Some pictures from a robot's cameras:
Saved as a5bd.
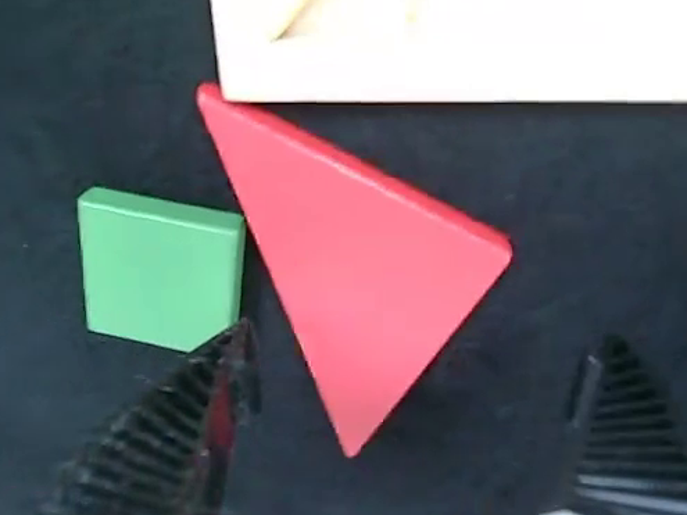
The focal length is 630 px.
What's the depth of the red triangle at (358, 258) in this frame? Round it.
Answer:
roughly 5 in
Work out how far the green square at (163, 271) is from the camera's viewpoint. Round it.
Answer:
roughly 5 in
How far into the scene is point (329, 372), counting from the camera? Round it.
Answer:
roughly 6 in
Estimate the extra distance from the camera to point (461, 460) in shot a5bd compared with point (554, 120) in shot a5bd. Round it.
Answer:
roughly 2 in
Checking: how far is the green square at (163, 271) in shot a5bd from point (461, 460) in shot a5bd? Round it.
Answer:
roughly 4 in
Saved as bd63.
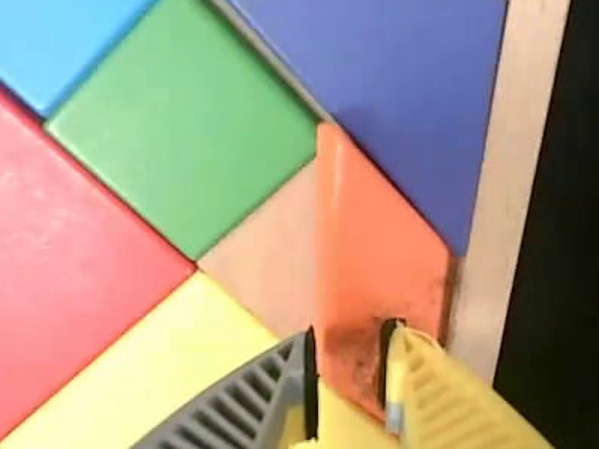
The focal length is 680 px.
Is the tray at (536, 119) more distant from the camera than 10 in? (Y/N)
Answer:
N
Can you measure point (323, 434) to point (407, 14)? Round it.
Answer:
roughly 3 in
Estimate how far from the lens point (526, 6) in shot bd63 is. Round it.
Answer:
roughly 4 in
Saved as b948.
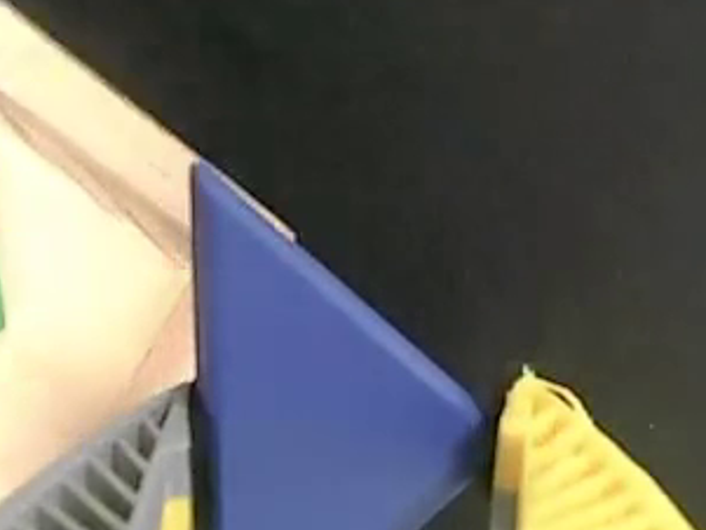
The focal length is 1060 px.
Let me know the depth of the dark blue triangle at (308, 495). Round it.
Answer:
roughly 5 in
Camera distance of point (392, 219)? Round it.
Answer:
roughly 8 in
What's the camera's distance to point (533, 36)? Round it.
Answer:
roughly 9 in
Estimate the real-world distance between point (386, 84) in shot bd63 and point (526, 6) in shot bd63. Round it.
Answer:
roughly 1 in
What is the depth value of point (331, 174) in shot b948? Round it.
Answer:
roughly 8 in
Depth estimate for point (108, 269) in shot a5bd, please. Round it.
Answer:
roughly 6 in
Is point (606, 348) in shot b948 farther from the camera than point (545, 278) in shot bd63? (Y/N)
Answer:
Y
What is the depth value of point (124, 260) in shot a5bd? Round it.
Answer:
roughly 5 in
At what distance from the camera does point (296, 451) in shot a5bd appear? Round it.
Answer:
roughly 7 in
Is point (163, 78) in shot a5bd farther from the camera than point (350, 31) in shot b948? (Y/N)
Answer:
N
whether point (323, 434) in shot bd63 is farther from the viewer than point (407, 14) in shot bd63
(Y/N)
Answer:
Y
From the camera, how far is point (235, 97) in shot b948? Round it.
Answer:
roughly 7 in
